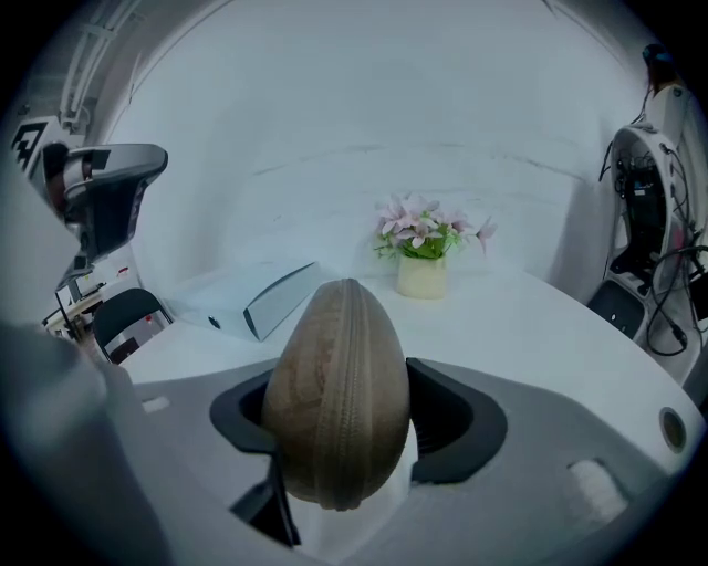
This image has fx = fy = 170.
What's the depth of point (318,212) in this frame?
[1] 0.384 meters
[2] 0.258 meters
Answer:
[1] 0.384 meters
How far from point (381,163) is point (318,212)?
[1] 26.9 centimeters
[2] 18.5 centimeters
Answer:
[2] 18.5 centimeters
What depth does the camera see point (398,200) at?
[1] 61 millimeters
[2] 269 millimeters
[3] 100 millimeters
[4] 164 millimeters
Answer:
[2] 269 millimeters
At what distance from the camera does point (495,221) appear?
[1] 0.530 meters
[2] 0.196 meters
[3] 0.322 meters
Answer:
[3] 0.322 meters
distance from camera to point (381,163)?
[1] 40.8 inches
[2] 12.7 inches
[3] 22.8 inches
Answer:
[2] 12.7 inches
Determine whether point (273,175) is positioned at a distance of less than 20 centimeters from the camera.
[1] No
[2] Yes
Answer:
[1] No
